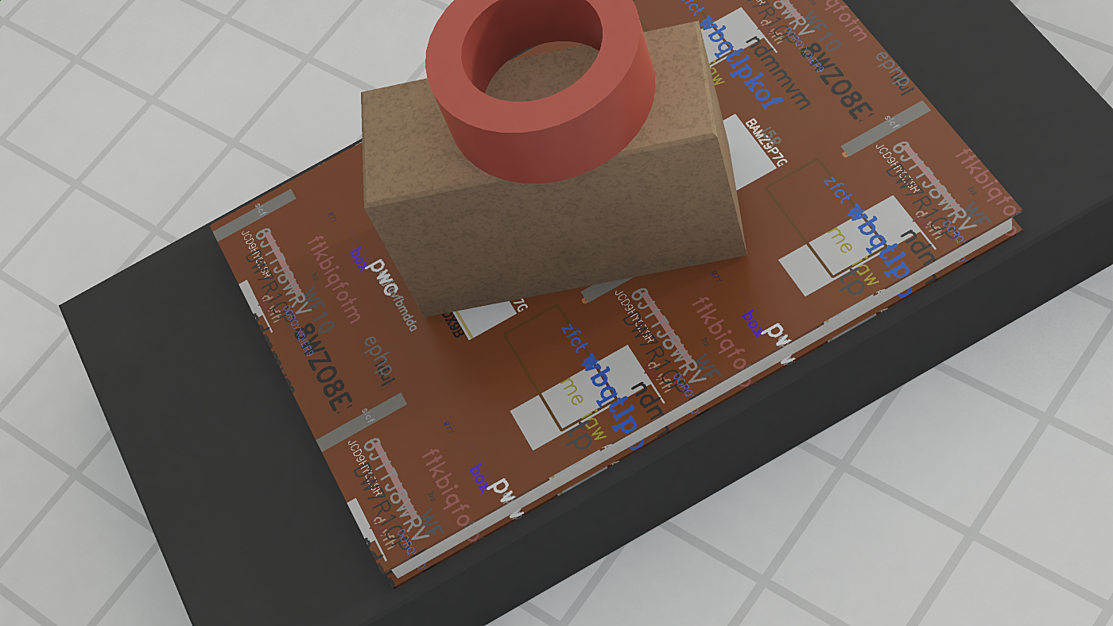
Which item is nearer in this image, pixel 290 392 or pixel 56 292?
pixel 290 392

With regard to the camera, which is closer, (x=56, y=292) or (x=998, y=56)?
(x=998, y=56)

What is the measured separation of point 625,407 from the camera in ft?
1.42

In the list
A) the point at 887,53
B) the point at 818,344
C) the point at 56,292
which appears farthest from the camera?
the point at 56,292

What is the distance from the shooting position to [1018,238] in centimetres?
44.4

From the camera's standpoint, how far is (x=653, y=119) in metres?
0.41

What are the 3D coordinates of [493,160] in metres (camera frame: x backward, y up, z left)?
(-0.406, 0.034, 0.014)

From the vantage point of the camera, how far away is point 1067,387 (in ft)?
1.50

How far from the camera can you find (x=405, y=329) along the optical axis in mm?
458

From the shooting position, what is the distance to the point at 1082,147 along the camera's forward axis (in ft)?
1.49

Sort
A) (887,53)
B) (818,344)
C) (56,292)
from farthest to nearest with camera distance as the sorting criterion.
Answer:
(56,292), (887,53), (818,344)

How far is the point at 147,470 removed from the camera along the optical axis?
0.47 m

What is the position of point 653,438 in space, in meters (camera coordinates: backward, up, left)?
(-0.436, -0.030, -0.023)

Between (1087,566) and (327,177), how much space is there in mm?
216

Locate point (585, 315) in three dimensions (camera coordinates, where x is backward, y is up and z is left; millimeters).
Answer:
(-448, -1, -7)

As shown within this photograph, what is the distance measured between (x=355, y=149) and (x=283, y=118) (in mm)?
75

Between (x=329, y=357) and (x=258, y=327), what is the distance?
0.03m

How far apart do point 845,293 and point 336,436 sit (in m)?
0.13

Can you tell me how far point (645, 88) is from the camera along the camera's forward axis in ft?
1.33

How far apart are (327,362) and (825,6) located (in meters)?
0.16

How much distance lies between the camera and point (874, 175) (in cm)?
45.1

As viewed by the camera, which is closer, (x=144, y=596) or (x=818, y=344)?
(x=818, y=344)

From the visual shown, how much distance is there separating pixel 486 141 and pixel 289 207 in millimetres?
103
